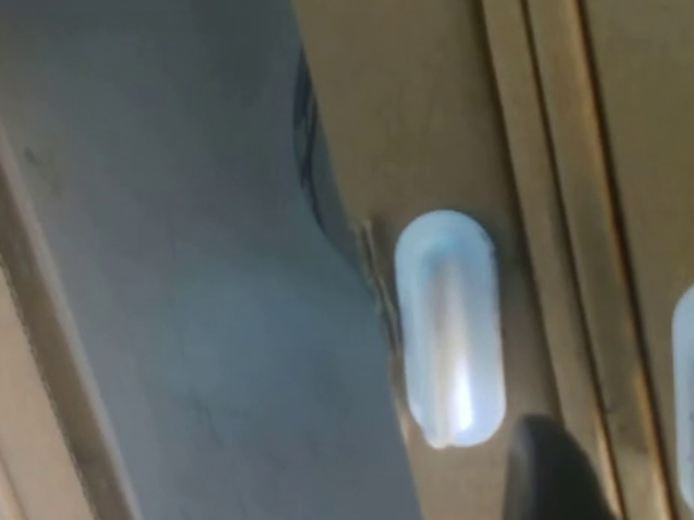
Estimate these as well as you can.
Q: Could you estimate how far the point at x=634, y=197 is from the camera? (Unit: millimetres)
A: 125 mm.
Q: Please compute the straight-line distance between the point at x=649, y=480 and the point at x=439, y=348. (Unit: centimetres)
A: 4 cm.
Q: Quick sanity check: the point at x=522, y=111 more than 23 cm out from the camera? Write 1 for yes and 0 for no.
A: 0
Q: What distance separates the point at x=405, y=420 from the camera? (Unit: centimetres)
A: 16 cm.
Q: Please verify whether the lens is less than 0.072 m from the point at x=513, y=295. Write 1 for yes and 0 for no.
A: 0
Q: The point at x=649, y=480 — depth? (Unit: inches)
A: 5 in.
